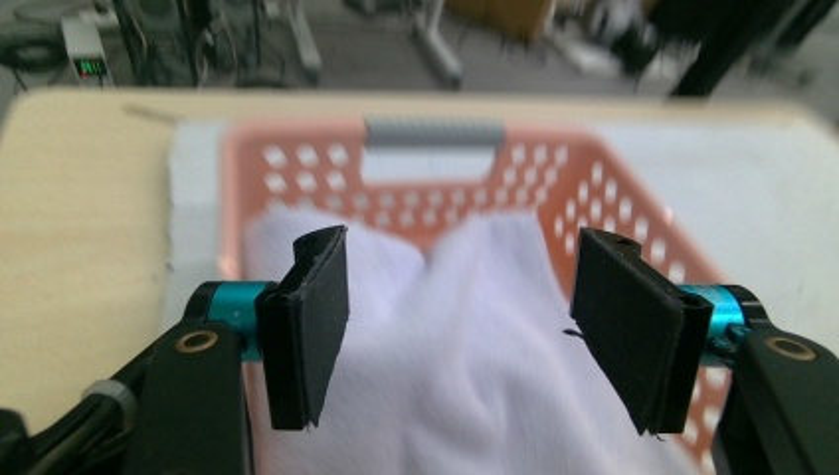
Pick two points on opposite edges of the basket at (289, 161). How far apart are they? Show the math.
Actual size ≈ 21.6 cm
Edges: (225, 192), (671, 216)
Apparent size = √((671 - 225)² + (216 - 192)²) = 447 px
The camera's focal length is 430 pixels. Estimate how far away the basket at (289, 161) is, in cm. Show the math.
Distance from the camera = focal length · actual size / apparent size = 430 · 21.6 / 447 = 20.8 cm
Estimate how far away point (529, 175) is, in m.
0.267
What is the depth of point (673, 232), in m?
0.214
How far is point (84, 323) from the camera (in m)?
0.231
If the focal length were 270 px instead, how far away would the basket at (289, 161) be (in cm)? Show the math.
Distance from the camera = focal length · actual size / apparent size = 270 · 21.6 / 447 = 13.0 cm
